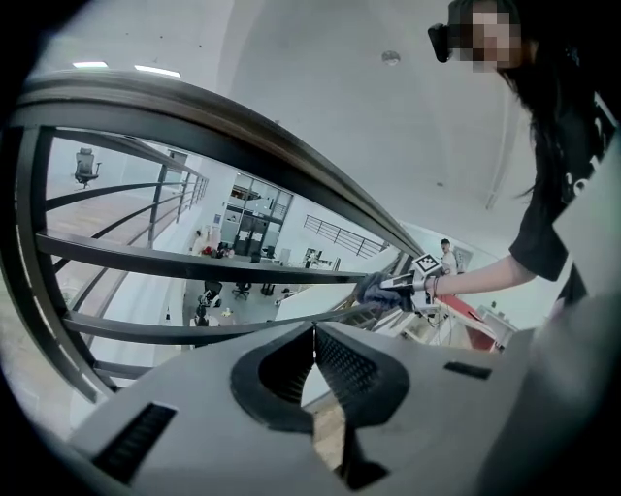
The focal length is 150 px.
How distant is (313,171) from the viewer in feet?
0.897

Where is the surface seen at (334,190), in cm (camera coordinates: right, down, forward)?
(4.7, -13.3, 32.3)

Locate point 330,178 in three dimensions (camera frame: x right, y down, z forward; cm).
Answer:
(3.6, -15.1, 29.9)

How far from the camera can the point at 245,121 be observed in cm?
16.9

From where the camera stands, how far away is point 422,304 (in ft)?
1.193

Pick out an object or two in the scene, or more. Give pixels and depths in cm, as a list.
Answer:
- cloth (374, 290): 46.7 cm
- handrail (243, 131): 17.5 cm

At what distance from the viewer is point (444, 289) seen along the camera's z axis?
1.147ft

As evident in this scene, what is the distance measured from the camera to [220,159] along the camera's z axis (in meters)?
0.184

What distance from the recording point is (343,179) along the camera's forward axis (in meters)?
0.322

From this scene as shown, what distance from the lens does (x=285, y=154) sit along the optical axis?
0.229 m

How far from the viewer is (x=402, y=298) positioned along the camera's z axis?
443 mm
